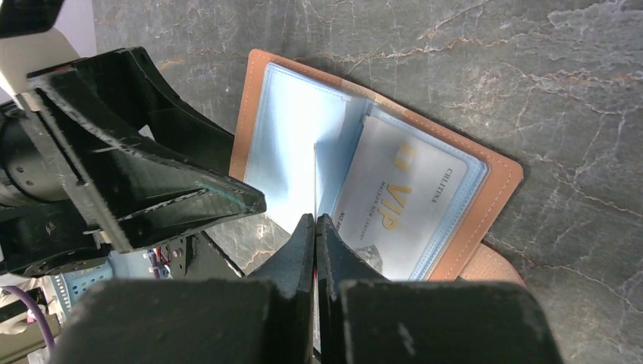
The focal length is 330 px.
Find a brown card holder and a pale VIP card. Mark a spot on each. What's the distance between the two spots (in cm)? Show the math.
Brown card holder: pixel (487, 267), depth ≈ 15.0 cm
Pale VIP card: pixel (405, 176), depth ≈ 16.0 cm
Difference in the image plane ≈ 5.5 cm
Depth difference = 16.0 - 15.0 = 1.0 cm
Distance = sqrt(difference in the image plane^2 + depth difference^2) = sqrt(5.5^2 + 1.0^2) = 5.6 cm
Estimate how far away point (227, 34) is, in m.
0.257
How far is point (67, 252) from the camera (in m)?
0.339
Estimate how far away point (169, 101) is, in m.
0.215
